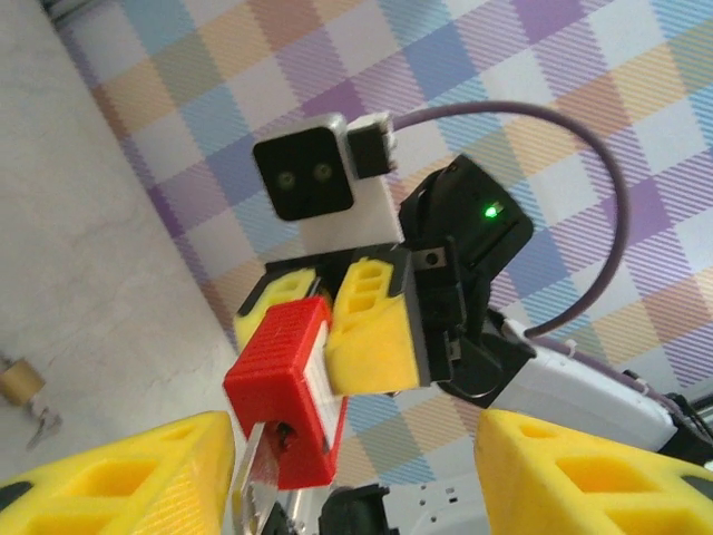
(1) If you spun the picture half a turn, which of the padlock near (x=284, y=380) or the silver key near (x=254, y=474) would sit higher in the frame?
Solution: the silver key
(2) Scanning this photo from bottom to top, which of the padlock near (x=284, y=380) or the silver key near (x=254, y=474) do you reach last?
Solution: the padlock
